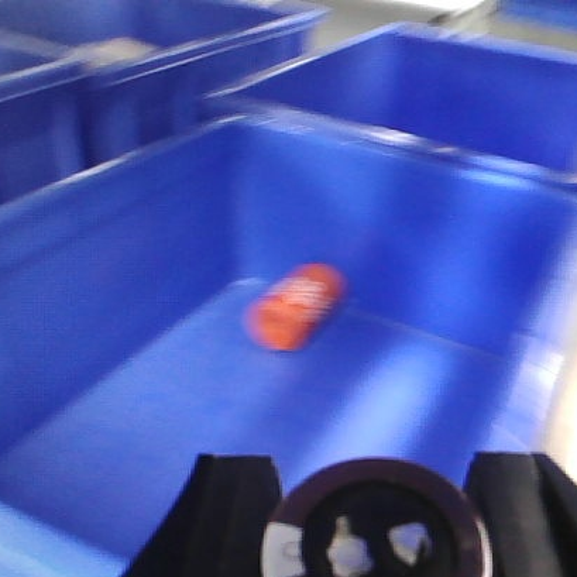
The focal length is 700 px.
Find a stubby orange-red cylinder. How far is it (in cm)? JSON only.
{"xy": [296, 305], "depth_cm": 55.7}
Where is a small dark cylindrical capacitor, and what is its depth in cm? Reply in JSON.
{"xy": [378, 557], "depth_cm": 8.6}
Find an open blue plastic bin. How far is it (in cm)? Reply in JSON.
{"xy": [105, 270], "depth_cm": 46.9}
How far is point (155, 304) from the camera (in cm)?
53.3
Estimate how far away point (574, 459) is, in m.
0.493
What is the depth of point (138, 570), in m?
0.082
